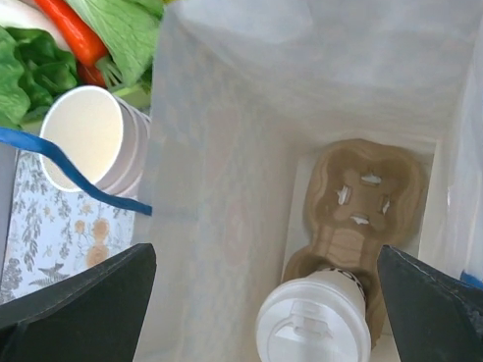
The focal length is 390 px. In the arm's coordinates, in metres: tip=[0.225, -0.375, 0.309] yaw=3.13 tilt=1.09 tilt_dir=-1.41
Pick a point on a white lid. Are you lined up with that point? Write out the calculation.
White lid: pixel (313, 344)
Where the gripper would land if lowered straight down: (347, 270)
Error right in the image ≈ -0.014 m
Error up in the image ≈ -0.056 m
Image right, in the arm's axes = (cos(yaw), sin(yaw)) = (cos(3.13), sin(3.13)) = (-1.000, 0.012)
Image up, in the arm's axes = (-sin(yaw), cos(yaw)) = (-0.012, -1.000)
Move = error right * image right + error up * image up = -0.014 * (-1.000, 0.012) + (-0.056) * (-0.012, -1.000) = (0.015, 0.056) m
Target = tip + move = (0.225, -0.375) + (0.015, 0.056) = (0.240, -0.319) m
Length of the move = sqrt(0.015^2 + 0.056^2) = 0.058 m
Lined up (within 0.02 m)? 0.058 >= 0.02, so no
